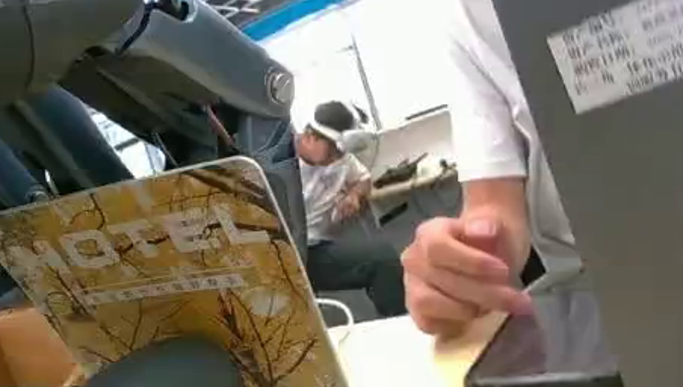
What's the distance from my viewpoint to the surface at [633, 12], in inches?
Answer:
9.4 in.
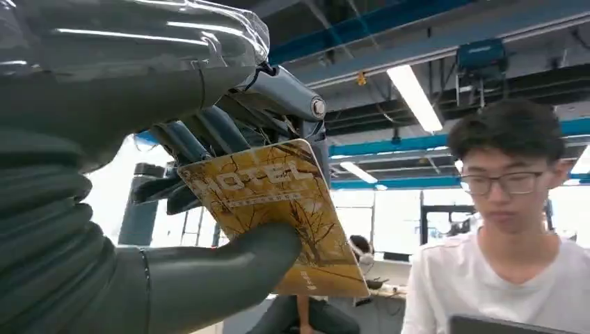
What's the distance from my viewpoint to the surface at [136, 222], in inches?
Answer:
26.7 in.
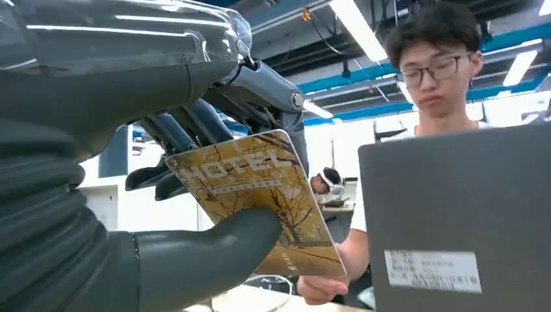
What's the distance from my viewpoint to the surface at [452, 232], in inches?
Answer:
8.3 in.
